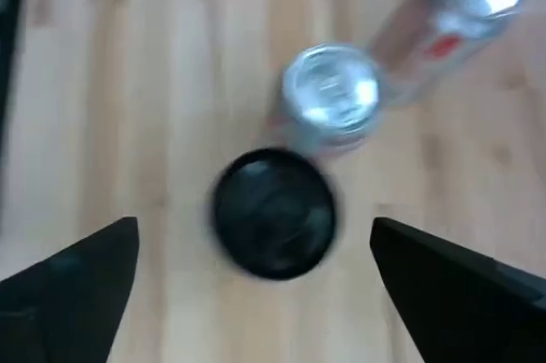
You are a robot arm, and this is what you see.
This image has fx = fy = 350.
**Question:** Camera distance of the black-topped can at column 273, row 212 (centimetres)?
**Answer:** 14.0 cm

**Question:** lateral offset of the black-topped can at column 273, row 212 from the gripper fingers (centimetres)?
**Answer:** 0.6 cm right

